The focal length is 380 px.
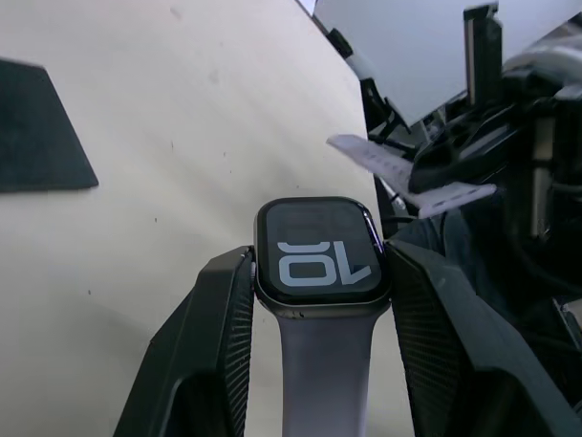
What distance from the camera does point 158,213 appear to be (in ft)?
0.55

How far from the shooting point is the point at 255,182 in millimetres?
241

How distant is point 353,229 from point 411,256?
2.3 cm

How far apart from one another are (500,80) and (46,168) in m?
0.20

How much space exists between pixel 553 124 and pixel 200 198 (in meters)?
0.17

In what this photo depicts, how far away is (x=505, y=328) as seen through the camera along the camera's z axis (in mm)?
62

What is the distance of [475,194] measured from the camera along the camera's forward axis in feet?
0.44

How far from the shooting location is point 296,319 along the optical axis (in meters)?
0.09

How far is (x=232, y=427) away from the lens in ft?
0.21

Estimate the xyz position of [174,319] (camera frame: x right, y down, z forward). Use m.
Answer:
(-0.021, 0.018, 0.068)

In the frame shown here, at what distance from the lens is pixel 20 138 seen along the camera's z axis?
13.4 centimetres

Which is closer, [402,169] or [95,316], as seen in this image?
[95,316]

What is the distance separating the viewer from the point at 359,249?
0.332 feet

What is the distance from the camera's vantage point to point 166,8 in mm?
275

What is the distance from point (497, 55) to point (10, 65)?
0.21 m

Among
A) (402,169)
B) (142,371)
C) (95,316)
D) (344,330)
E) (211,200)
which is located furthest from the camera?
(211,200)

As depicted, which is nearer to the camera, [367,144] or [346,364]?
[346,364]

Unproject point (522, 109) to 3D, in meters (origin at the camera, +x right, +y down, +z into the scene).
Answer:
(0.104, -0.049, 0.166)

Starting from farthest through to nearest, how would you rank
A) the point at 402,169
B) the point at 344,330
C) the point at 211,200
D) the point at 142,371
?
the point at 211,200 → the point at 402,169 → the point at 344,330 → the point at 142,371

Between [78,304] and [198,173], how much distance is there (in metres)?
0.10

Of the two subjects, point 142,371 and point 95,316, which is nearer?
point 142,371

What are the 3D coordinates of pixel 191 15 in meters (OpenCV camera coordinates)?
(-0.081, -0.164, 0.300)

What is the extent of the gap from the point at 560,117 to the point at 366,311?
13.5cm
